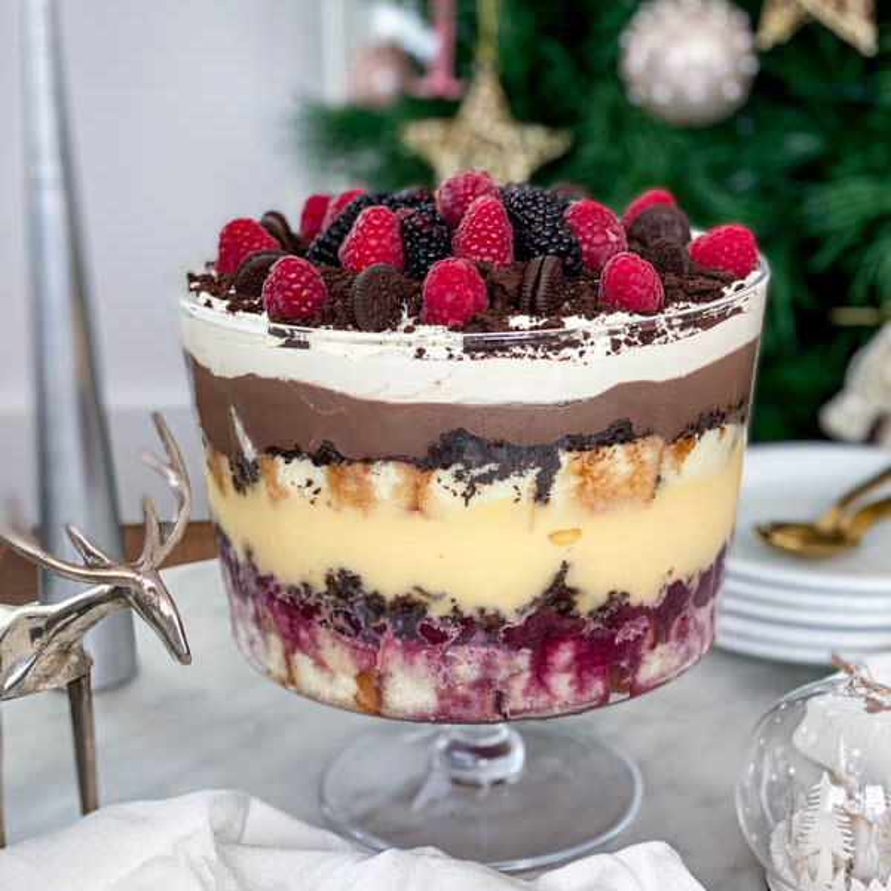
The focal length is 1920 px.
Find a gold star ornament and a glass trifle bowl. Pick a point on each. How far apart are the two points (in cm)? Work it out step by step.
Gold star ornament: at (484, 135), depth ≈ 124.9 cm
Glass trifle bowl: at (475, 545), depth ≈ 66.8 cm
Difference across the image ≈ 23.6 cm
Depth difference = 124.9 − 66.8 = 58.1 cm
Straight-line distance = √(difference across the image² + depth difference²) = √(23.6² + 58.1²) = 62.7 cm
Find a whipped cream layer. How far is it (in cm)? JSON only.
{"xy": [462, 354], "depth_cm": 63.8}
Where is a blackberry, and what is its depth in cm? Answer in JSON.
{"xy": [541, 226], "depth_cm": 70.1}
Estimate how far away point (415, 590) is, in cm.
67.8
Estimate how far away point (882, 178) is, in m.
1.224
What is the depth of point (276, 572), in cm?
70.4
